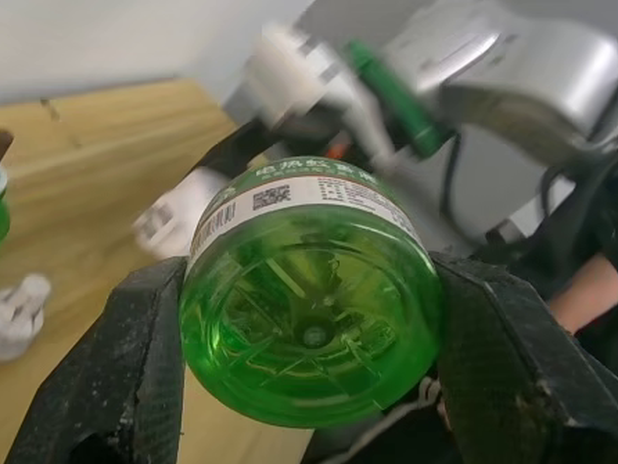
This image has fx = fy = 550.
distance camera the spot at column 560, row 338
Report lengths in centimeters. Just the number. 7.0
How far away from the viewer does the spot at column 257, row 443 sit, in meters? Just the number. 0.307
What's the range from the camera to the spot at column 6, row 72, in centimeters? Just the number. 33.1
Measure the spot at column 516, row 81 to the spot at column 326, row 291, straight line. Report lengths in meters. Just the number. 0.215
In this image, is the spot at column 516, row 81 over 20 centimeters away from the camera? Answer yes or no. Yes
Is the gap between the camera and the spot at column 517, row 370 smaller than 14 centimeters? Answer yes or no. Yes
